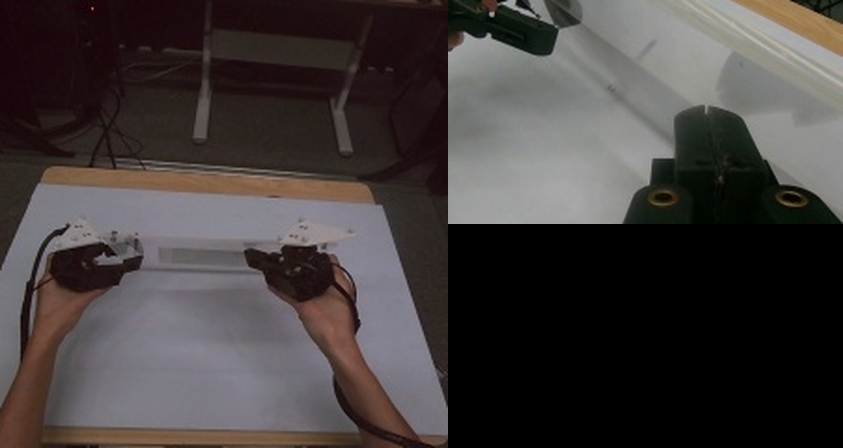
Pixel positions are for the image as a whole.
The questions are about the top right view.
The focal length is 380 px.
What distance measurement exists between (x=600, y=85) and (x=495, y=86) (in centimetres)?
11.1

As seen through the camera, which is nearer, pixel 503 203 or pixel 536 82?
pixel 503 203

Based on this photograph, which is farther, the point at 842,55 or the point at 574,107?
the point at 842,55

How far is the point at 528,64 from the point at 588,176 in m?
0.172

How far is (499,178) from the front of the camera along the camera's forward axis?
0.323m

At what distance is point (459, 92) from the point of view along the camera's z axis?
40.2 cm

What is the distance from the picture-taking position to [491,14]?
0.834ft

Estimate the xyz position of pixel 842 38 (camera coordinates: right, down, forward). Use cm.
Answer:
(24.0, -9.0, 44.5)

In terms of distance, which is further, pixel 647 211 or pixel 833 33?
pixel 833 33

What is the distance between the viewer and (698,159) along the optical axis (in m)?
0.083

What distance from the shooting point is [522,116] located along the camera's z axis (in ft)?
1.220

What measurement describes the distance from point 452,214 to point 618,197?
131 millimetres

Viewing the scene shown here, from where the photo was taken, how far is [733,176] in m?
0.077

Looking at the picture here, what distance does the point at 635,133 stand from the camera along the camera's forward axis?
34.6 centimetres

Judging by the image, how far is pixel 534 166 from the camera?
1.080ft

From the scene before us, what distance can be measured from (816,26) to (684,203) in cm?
46.4

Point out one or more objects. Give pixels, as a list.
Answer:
- strip [783, 49]

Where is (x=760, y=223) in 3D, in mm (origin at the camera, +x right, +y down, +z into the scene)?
(22, 21, 70)
